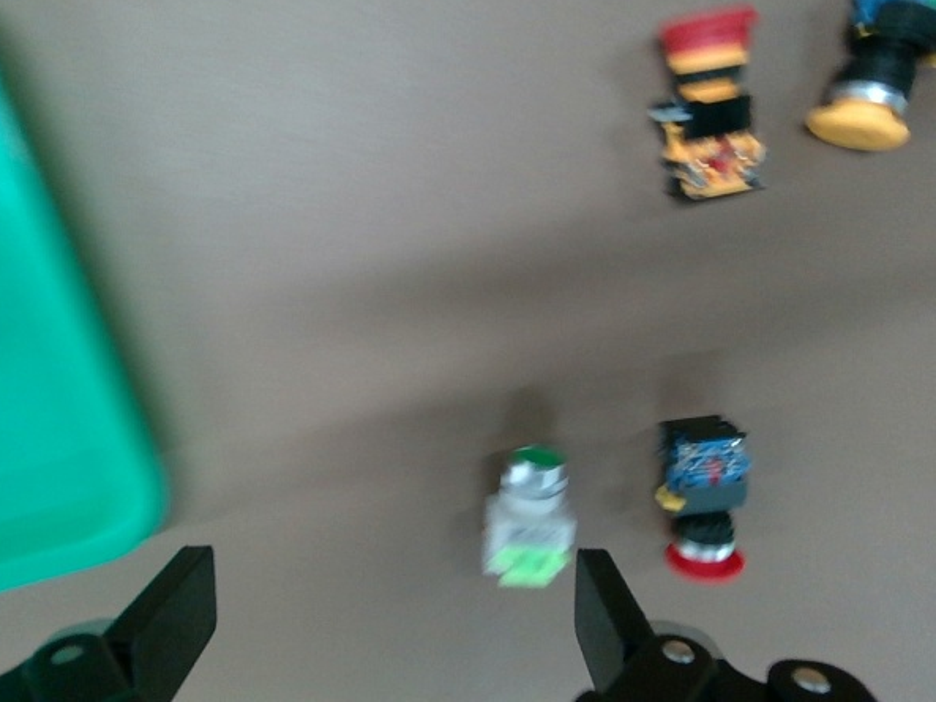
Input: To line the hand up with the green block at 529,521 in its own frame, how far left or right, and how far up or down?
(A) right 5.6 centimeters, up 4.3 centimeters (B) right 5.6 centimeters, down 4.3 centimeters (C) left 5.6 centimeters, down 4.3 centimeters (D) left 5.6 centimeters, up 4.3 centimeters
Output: B
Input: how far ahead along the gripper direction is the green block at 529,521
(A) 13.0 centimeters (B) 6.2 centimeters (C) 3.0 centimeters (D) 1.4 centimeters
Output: A
